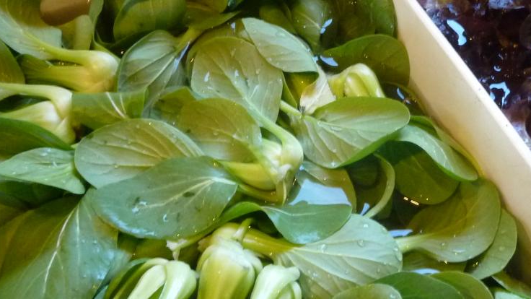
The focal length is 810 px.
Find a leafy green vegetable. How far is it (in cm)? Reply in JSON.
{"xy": [167, 199], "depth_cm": 43.2}
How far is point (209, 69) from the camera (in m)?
0.506
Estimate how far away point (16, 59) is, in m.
0.512
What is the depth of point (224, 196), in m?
0.442
